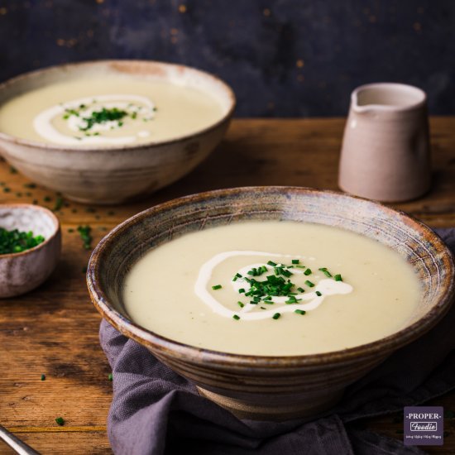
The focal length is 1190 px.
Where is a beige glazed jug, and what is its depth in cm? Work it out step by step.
Location: (386, 143)
Edges: (382, 200), (390, 83)
Apparent size = sqrt((390 - 382)**2 + (200 - 83)**2) = 117 px
Actual size ~ 8.9 cm
Depth = focal length * actual size / apparent size = 1190 * 8.9 / 117 = 90.5 cm
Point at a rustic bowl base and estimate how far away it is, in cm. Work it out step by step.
Location: (275, 408)
Edges: (198, 391), (331, 406)
Apparent size = sqrt((331 - 198)**2 + (406 - 391)**2) = 134 px
Actual size ~ 7.2 cm
Depth = focal length * actual size / apparent size = 1190 * 7.2 / 134 = 63.9 cm
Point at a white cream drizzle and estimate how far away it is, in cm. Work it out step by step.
Location: (244, 284)
Edges: (194, 284), (352, 290)
Apparent size = sqrt((352 - 194)**2 + (290 - 284)**2) = 158 px
Actual size ~ 8.9 cm
Depth = focal length * actual size / apparent size = 1190 * 8.9 / 158 = 67.0 cm
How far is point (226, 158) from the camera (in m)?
1.004
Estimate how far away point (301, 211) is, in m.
0.752
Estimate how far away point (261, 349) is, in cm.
62.1
